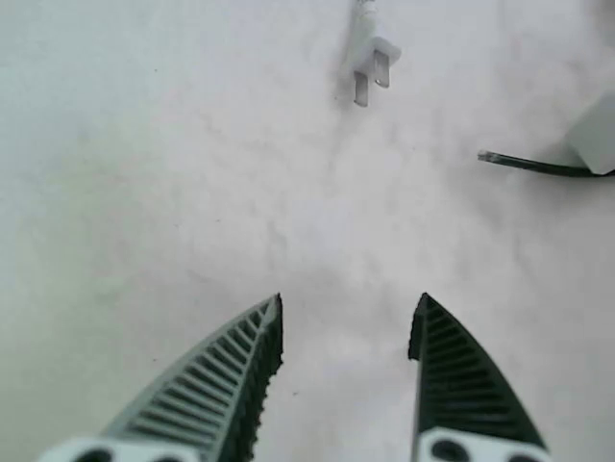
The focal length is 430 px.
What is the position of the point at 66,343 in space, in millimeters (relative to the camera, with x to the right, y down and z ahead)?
(-102, 47, 183)

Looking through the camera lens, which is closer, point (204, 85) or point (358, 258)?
point (358, 258)

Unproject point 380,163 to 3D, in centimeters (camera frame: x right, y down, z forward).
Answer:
(2.8, -2.7, 17.2)

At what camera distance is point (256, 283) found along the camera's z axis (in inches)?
6.81

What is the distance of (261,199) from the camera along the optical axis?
0.178 m

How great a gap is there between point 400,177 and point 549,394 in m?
0.092

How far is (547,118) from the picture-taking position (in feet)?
0.535

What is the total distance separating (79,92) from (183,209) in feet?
0.258

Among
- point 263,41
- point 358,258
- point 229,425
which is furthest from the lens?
point 263,41

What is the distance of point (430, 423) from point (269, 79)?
0.491 feet

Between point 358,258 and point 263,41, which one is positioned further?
point 263,41

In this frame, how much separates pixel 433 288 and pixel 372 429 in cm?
5.6

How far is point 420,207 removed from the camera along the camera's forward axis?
16.6cm

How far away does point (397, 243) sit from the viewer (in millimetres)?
166

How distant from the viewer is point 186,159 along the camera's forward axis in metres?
0.187

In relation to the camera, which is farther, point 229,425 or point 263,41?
point 263,41

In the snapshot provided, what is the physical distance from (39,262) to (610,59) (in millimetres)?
246

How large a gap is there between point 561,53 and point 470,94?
0.121 ft

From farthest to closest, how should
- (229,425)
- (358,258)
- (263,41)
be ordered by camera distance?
(263,41) > (358,258) > (229,425)

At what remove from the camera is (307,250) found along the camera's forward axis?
17.1 cm

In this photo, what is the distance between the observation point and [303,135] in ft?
0.588

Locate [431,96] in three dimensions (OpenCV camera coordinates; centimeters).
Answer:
(4.9, -5.3, 17.2)

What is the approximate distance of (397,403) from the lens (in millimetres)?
157
